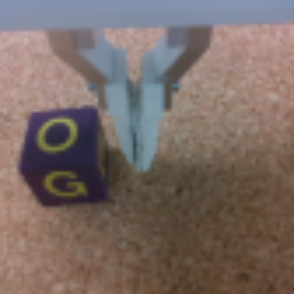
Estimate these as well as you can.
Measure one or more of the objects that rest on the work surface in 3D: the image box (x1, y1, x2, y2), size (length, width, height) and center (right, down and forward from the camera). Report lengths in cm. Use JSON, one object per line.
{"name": "purple letter cube", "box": [21, 108, 108, 206], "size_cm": [3.6, 3.5, 3.5], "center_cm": [-3.9, 0.6, 18.8]}

